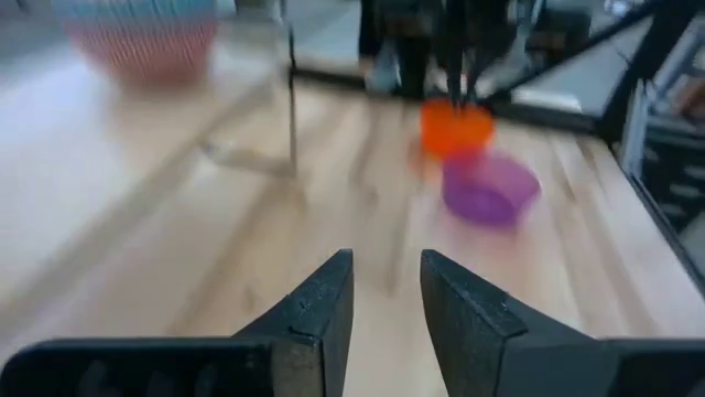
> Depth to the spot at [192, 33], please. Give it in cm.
28.0 cm
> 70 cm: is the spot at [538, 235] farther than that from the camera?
no
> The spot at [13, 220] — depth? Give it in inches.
7.2 in
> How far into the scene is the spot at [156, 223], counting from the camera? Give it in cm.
38.7 cm
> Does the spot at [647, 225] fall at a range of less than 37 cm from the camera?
no
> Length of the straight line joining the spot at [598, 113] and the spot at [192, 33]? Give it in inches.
27.8 in
